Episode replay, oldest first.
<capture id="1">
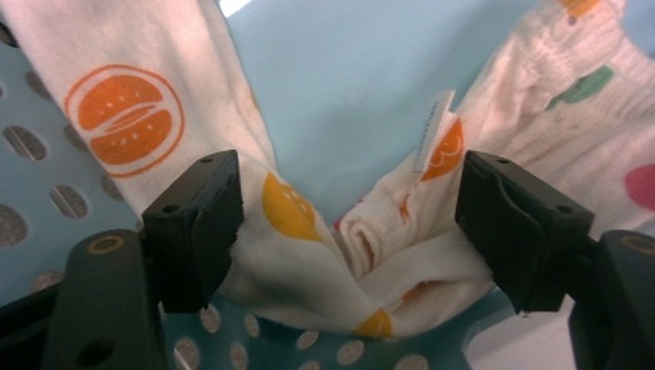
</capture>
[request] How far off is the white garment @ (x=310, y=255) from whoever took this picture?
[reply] 9.8 centimeters
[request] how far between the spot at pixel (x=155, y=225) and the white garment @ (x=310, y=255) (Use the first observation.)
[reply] 4.5 centimeters
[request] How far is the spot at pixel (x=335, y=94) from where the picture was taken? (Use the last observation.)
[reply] 12.4 centimeters
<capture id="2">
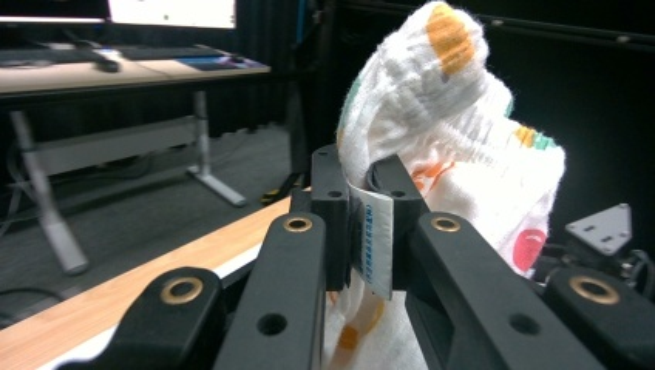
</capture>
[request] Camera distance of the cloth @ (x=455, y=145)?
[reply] 11.6 centimeters
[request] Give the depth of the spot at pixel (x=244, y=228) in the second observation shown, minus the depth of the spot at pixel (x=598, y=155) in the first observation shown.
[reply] 52.0 centimeters
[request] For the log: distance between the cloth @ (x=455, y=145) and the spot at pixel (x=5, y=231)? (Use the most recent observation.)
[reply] 200.4 centimeters
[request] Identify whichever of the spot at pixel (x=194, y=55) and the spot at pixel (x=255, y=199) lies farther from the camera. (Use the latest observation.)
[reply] the spot at pixel (x=255, y=199)
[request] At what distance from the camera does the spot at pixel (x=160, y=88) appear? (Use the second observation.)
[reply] 109.9 centimeters
